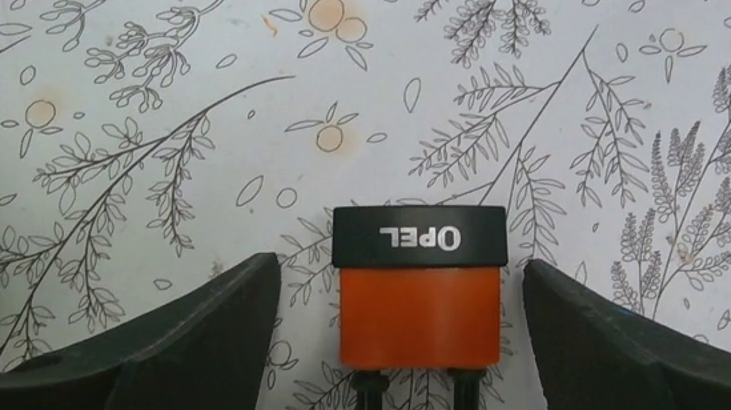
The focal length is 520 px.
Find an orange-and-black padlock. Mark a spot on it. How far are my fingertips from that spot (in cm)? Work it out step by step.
Where the fingertips would meet: at (400, 269), depth: about 14.9 cm
Orange-and-black padlock: at (420, 266), depth: about 13.1 cm
Ahead = object depth - fingertip depth = 13.1 - 14.9 = -1.8 cm
Right of the fingertips: about 0.5 cm
Down from the fingertips: about -0.3 cm
Straight-line distance = sqrt(ahead^2 + right^2 + down^2) = sqrt((-1.8)^2 + 0.5^2 + (-0.3)^2) = 1.9 cm
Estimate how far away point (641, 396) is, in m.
0.08
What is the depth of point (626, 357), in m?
0.08
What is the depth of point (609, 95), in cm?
16.6
